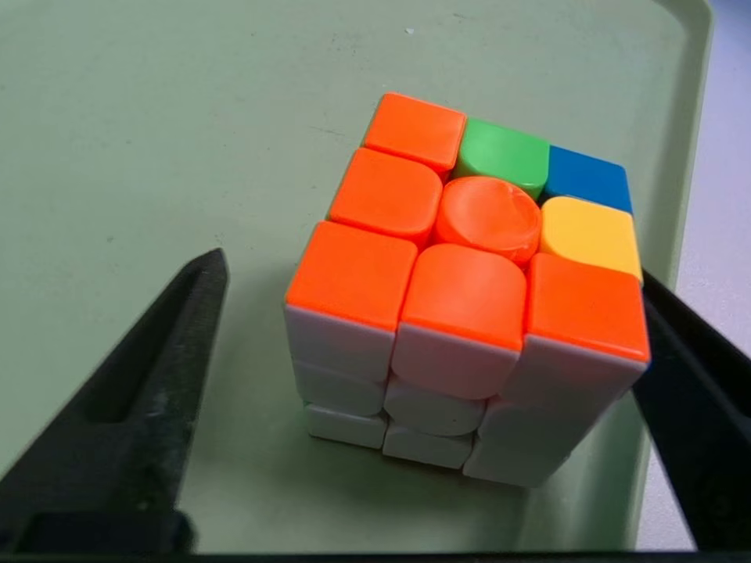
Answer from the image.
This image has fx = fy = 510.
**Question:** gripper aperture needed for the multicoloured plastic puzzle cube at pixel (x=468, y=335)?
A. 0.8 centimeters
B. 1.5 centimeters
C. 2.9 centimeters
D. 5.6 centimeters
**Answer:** D

